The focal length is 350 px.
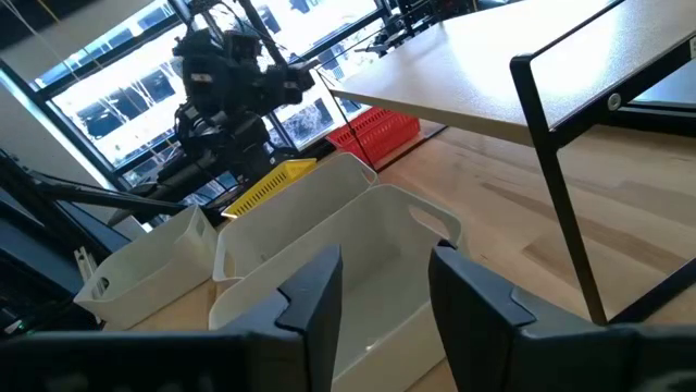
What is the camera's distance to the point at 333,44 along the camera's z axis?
8.871 feet

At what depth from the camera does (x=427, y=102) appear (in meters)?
0.256

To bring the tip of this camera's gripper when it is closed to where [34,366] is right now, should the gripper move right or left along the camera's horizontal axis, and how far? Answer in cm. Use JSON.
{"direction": "left", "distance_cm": 4.2}

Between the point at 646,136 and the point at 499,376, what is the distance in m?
0.389

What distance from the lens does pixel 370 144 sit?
58.2cm

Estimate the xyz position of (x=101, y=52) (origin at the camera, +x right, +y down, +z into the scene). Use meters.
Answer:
(-1.657, -0.951, 2.284)

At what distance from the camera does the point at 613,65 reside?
0.545 feet

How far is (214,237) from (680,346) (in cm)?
64.2

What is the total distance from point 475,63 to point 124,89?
274.2 centimetres

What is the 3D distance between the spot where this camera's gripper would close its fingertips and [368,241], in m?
0.217

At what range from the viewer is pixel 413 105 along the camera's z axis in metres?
0.268

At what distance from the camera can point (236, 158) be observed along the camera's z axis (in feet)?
2.288

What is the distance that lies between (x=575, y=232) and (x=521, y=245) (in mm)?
134

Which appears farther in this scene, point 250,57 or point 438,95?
point 250,57

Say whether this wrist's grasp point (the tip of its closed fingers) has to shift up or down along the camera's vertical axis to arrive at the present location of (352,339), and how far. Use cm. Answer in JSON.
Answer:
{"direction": "down", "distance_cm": 10.5}

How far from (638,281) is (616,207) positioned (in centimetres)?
8.0

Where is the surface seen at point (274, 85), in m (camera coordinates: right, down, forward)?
(-0.133, -0.189, 0.591)

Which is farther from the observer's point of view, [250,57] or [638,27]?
[250,57]

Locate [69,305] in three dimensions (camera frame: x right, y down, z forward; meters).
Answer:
(-0.487, 0.184, 0.594)

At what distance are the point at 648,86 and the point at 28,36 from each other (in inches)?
125.63

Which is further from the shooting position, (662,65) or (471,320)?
(662,65)

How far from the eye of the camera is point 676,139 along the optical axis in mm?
316

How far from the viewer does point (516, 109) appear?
0.597 ft

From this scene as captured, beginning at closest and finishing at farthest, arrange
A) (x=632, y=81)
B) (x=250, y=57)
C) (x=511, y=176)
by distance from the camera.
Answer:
1. (x=632, y=81)
2. (x=511, y=176)
3. (x=250, y=57)

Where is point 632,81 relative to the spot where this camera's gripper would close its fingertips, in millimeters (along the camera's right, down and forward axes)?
(113, -70, 46)

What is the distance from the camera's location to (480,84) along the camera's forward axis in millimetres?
239

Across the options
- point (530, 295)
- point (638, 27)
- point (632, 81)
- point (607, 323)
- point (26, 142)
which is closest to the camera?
point (530, 295)
